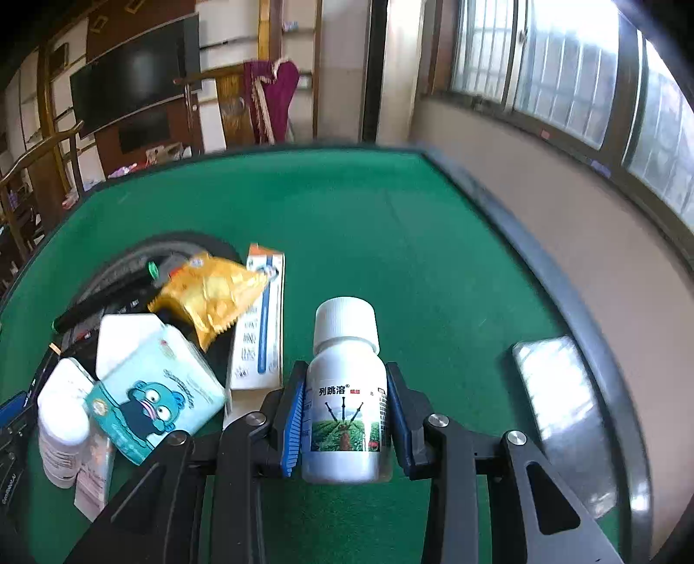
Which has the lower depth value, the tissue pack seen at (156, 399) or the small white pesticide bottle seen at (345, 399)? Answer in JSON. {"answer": "small white pesticide bottle"}
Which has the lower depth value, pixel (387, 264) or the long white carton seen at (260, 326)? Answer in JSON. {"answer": "long white carton seen at (260, 326)"}
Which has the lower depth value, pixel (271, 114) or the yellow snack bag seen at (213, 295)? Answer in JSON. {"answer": "yellow snack bag seen at (213, 295)"}
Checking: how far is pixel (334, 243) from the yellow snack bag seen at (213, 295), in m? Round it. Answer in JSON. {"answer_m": 0.14}
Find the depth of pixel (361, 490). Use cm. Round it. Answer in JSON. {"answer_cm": 12}
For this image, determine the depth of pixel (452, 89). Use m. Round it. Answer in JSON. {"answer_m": 1.25}
